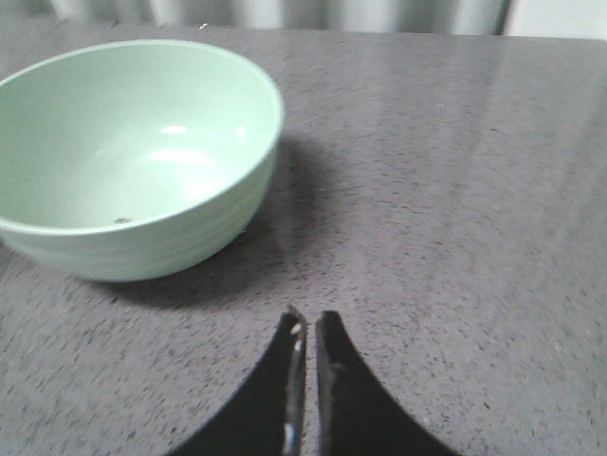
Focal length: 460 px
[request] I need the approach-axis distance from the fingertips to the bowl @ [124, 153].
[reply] Ignoring sideways offset, the bowl @ [124, 153] is ahead of the fingertips along the gripper's pointing direction by 26 centimetres.
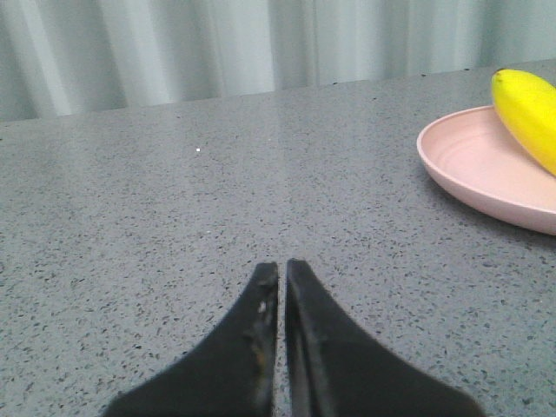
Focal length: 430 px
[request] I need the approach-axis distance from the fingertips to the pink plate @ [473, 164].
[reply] Ignoring sideways offset, the pink plate @ [473, 164] is ahead of the fingertips along the gripper's pointing direction by 21 centimetres.
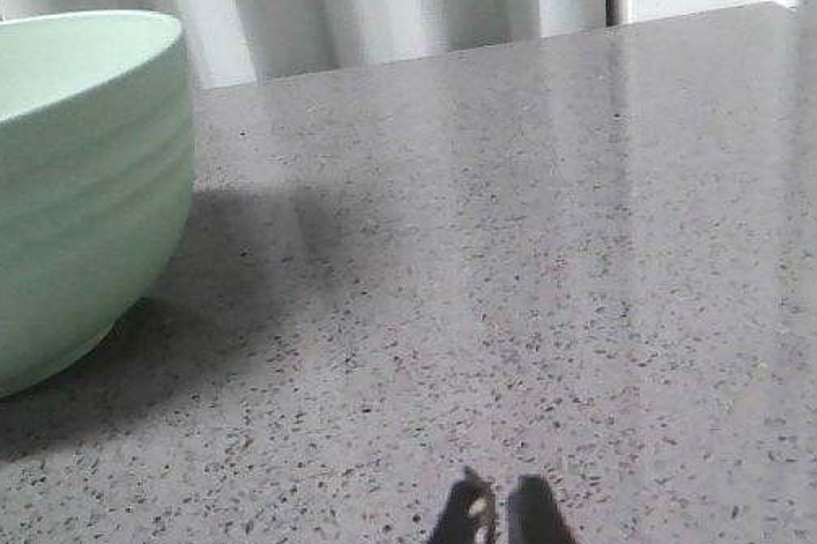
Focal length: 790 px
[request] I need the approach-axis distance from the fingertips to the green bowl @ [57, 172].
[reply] Ignoring sideways offset, the green bowl @ [57, 172] is ahead of the fingertips along the gripper's pointing direction by 12 centimetres.
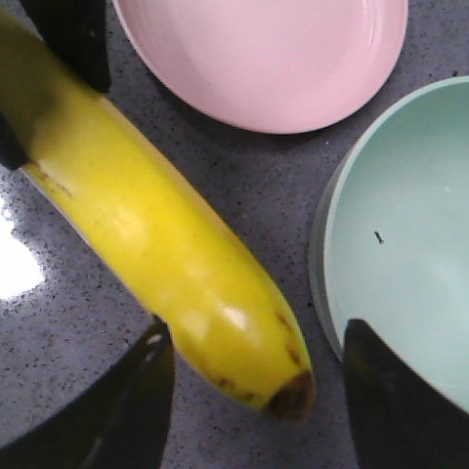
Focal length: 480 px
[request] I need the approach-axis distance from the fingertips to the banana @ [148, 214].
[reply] Ignoring sideways offset, the banana @ [148, 214] is ahead of the fingertips along the gripper's pointing direction by 4 centimetres.
